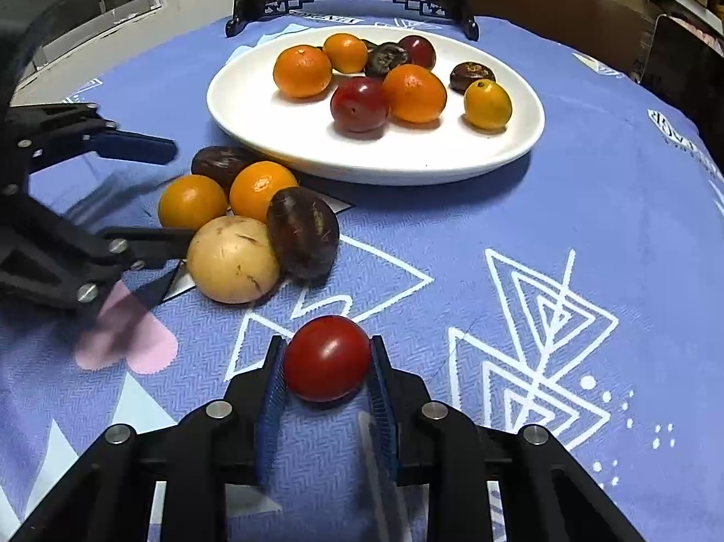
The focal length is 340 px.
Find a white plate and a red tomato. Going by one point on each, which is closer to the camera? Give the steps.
White plate: pixel (296, 134), depth ~ 22.5 cm
Red tomato: pixel (327, 358), depth ~ 10.5 cm
Comparison: 10.5 < 22.5
Closer to the camera: red tomato
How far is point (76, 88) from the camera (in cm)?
88.9
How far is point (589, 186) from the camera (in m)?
0.192
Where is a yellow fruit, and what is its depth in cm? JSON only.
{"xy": [192, 199], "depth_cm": 15.7}
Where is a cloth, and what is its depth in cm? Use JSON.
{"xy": [579, 289], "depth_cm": 14.5}
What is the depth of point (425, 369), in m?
0.130
